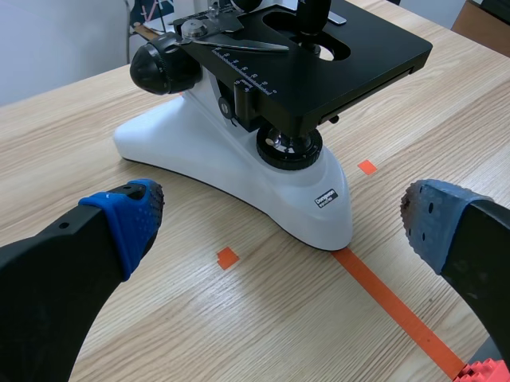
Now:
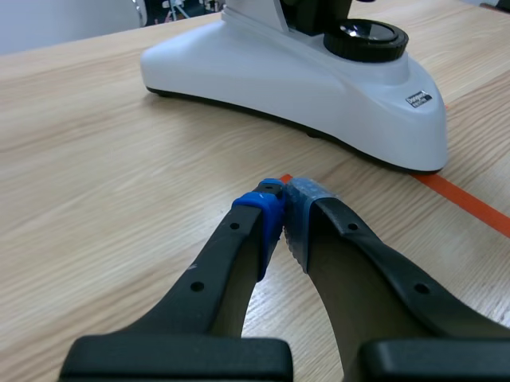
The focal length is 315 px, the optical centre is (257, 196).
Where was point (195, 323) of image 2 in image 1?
on the gripper
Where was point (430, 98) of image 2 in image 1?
[336, 196]
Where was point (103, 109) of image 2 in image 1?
[87, 175]
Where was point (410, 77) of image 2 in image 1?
[323, 177]
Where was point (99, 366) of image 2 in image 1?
on the gripper
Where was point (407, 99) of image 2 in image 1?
[316, 199]
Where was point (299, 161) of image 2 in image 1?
[239, 233]
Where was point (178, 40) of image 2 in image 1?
[144, 122]
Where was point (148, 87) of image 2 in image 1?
[123, 157]
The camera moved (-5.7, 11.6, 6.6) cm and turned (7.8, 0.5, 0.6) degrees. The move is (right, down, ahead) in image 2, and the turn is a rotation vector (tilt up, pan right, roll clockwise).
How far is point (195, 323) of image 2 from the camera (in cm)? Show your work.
Match in image 1: it moves with the camera, so can't triangulate
Depth ~ 6.0 cm
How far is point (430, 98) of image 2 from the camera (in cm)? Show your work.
Match in image 1: (336, 196)
Lens distortion: small
Without the rotation = (336, 196) rotated by (-7.8, -0.5, -0.6) degrees = (334, 238)
Parallax in y = 238 - 98 = 140 px
Pixels from centre = 238 - 196 = 42 px
Depth = (focal length * move down - pixels from centre * move ahead) / parallax = (315 * 11.6 - 42 * 6.6) / 140 = (3654 - 277.2) / 140 = 3376.8 / 140 = 24.1 cm
